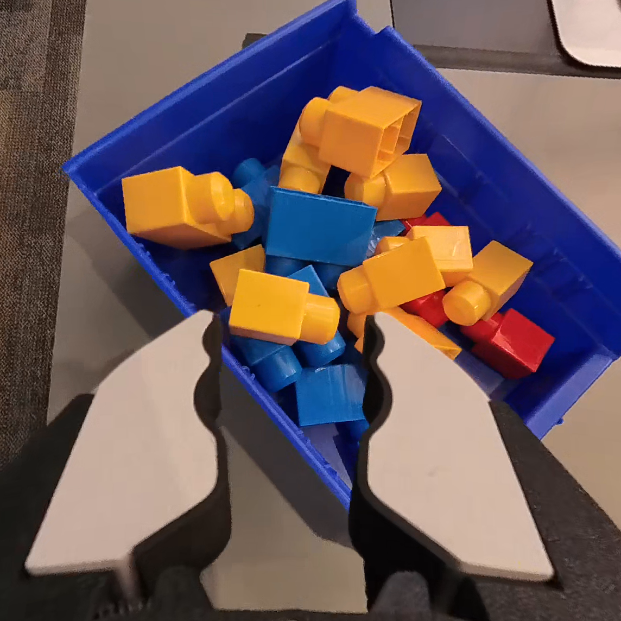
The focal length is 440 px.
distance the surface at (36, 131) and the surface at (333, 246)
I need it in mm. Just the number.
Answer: 1217
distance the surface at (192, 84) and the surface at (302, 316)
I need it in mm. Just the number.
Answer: 145
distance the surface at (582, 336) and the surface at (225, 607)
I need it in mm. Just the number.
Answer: 298
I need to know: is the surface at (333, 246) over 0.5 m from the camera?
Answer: no
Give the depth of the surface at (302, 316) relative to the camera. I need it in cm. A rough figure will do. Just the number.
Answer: 23
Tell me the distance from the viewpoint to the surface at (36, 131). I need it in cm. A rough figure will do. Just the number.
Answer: 115
